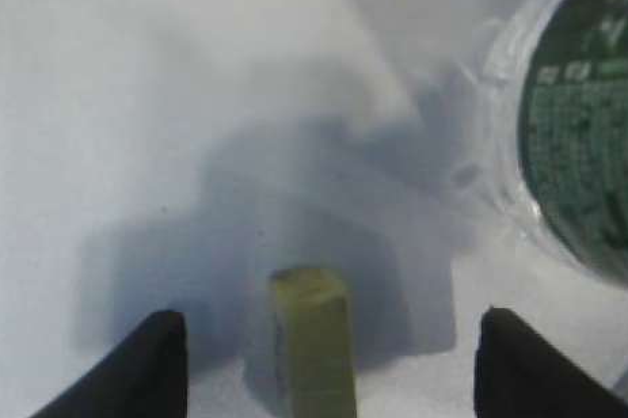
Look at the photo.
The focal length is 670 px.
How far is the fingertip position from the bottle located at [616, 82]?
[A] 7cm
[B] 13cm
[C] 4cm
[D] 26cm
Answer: A
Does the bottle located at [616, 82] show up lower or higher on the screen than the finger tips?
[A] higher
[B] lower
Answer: A
